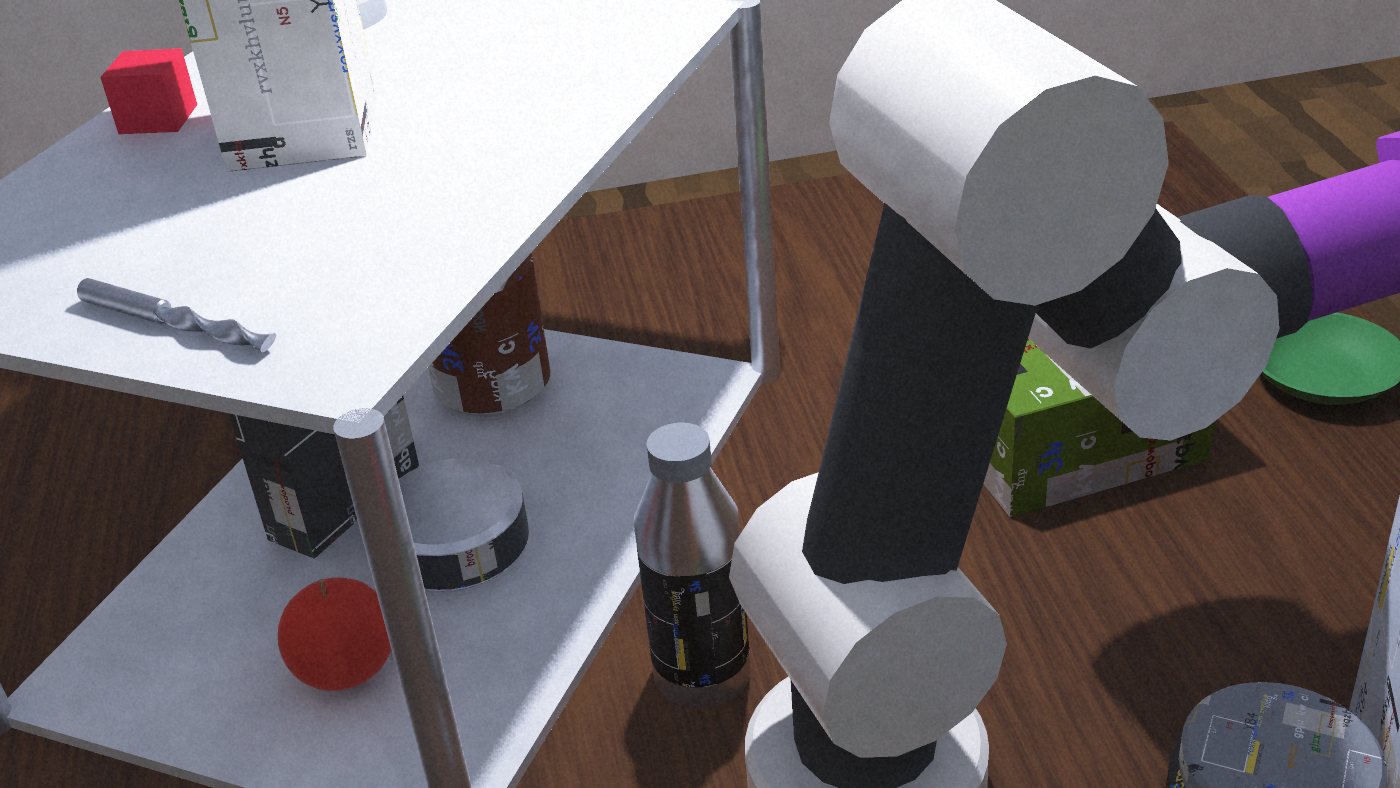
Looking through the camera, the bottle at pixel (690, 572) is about 76.4 centimeters away.
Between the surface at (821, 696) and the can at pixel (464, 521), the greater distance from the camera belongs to the can at pixel (464, 521).
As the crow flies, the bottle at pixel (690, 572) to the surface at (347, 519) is 27.1 centimeters.
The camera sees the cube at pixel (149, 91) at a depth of 80.6 centimeters.
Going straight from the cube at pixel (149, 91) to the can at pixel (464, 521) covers 28.2 centimeters.
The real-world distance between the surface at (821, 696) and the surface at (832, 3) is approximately 239.6 centimeters.
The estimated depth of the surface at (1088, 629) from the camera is 84.3 centimeters.
